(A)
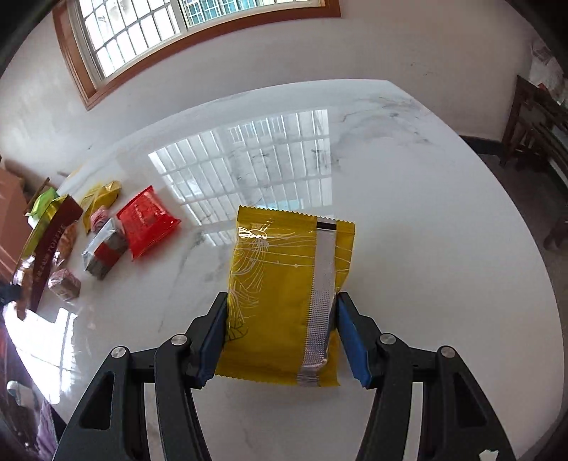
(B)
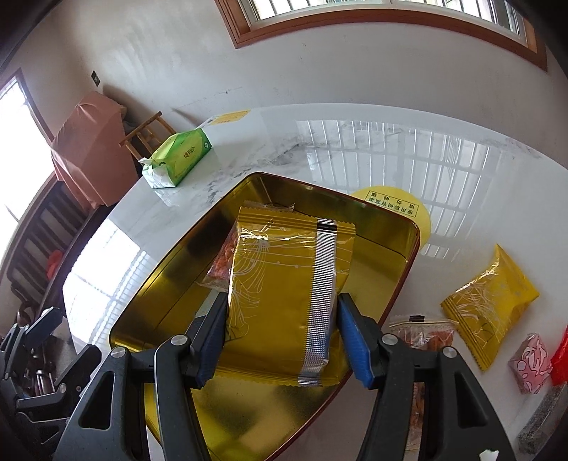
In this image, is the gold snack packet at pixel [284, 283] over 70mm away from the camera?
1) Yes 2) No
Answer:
1) Yes
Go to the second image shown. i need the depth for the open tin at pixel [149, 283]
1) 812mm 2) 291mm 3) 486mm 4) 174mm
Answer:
4) 174mm
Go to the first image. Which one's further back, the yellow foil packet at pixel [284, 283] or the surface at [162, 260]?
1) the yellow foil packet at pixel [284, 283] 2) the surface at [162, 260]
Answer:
2) the surface at [162, 260]
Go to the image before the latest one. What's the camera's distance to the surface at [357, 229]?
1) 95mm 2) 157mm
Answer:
2) 157mm
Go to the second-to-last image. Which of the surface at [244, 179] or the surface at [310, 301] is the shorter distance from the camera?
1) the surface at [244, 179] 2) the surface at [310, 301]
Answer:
2) the surface at [310, 301]
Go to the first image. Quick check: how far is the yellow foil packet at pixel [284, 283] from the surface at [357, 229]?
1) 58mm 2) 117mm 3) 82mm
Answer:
3) 82mm
